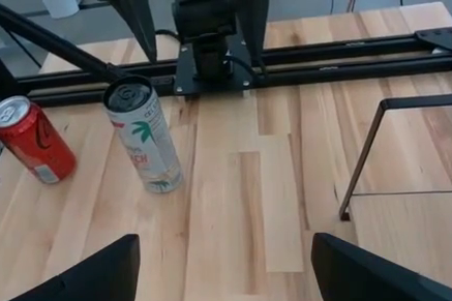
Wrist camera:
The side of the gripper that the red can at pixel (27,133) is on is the left.
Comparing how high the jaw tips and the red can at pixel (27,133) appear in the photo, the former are lower.
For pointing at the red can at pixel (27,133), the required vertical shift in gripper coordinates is down.
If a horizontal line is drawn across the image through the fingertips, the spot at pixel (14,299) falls below it.
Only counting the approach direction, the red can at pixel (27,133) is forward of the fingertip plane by 33.1 centimetres.
